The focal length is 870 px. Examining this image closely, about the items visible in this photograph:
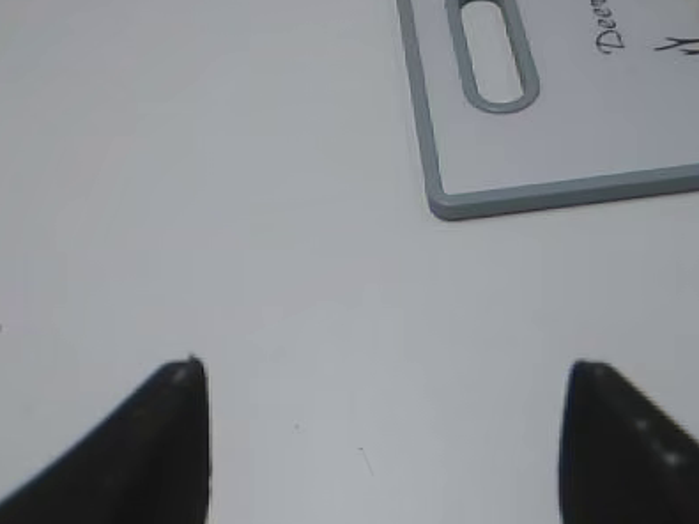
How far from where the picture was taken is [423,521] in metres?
0.335

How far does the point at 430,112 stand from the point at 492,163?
0.048 meters

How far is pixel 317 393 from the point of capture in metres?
0.371

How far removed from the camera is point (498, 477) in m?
0.341

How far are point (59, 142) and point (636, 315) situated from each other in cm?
31.4

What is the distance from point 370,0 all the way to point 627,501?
45.5 centimetres

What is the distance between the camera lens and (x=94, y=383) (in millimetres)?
389

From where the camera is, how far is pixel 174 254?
424 mm

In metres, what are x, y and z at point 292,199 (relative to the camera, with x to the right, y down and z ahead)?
(-0.028, -0.032, 0.433)

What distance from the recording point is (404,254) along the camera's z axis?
1.329 feet

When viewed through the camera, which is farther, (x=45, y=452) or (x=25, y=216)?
(x=25, y=216)

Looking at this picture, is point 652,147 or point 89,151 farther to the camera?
point 89,151

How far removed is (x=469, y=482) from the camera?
13.43 inches

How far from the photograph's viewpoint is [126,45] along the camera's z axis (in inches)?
20.42

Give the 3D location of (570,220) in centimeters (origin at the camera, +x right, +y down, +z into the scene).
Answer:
(10.3, -1.9, 40.3)

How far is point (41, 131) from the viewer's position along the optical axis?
0.485 m

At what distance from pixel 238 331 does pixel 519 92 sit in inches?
7.59

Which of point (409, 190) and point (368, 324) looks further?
point (409, 190)

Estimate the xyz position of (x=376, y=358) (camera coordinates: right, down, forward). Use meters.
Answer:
(0.011, 0.041, 0.377)

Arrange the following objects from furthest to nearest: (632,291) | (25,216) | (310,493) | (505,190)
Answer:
(25,216) → (505,190) → (632,291) → (310,493)

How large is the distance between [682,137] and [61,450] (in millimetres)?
316

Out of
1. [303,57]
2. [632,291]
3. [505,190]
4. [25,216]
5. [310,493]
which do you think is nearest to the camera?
[310,493]

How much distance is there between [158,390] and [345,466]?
253mm
